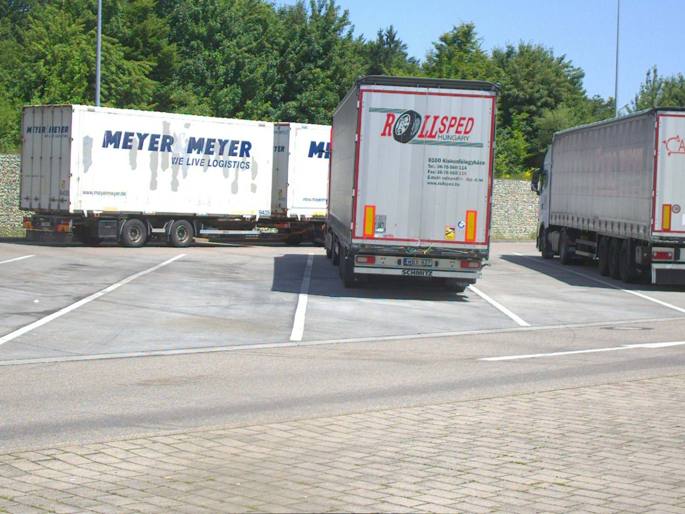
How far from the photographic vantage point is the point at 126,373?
48.0 feet

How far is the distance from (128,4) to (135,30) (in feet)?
3.42

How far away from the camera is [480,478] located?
815 centimetres

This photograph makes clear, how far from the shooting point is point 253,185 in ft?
152

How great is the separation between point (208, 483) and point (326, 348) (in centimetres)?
1007

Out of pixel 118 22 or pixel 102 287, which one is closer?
pixel 102 287

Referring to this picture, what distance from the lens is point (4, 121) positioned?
48.6 metres

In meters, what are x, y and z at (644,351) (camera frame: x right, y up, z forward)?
(3.66, -1.14, 17.83)

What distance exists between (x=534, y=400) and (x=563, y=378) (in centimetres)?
307

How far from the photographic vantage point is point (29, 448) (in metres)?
9.47

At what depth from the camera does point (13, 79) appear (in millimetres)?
51446

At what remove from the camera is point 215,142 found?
1780 inches

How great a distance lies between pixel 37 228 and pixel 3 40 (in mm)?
11664

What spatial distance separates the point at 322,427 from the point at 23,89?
44274 millimetres

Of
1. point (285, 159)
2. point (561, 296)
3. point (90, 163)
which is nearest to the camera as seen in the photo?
point (561, 296)

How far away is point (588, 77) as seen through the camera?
2882 inches

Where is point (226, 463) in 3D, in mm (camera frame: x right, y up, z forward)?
(-665, -1178, 8421)

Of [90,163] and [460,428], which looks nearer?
[460,428]

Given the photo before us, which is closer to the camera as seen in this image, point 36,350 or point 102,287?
point 36,350

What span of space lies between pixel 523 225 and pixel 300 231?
18.3 meters

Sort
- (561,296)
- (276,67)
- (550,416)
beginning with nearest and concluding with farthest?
(550,416) < (561,296) < (276,67)

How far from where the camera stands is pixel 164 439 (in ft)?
29.7

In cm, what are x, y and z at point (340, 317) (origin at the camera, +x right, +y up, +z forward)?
(-3, -92, 2244)
